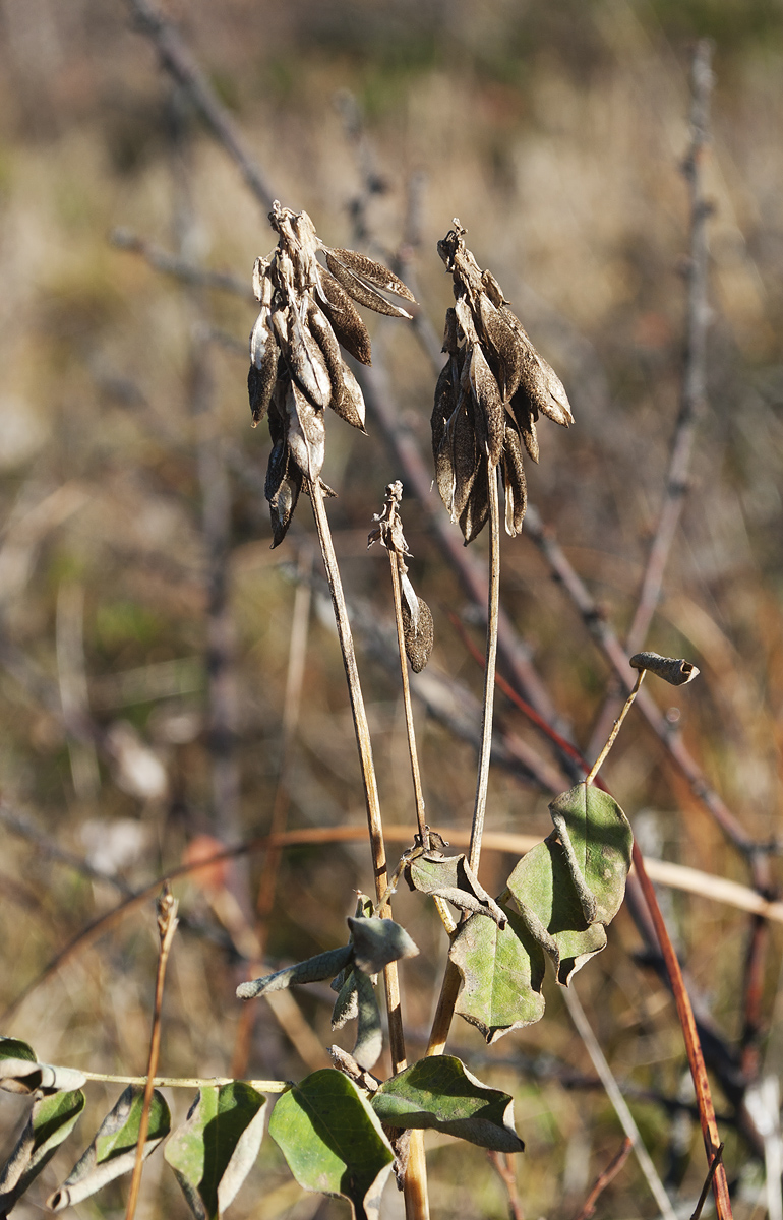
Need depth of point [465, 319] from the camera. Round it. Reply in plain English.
Maybe 7 in.
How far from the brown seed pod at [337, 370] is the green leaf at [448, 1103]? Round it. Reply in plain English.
Somewhere around 5 in.
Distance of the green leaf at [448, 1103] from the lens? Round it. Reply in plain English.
It's 7 in away.
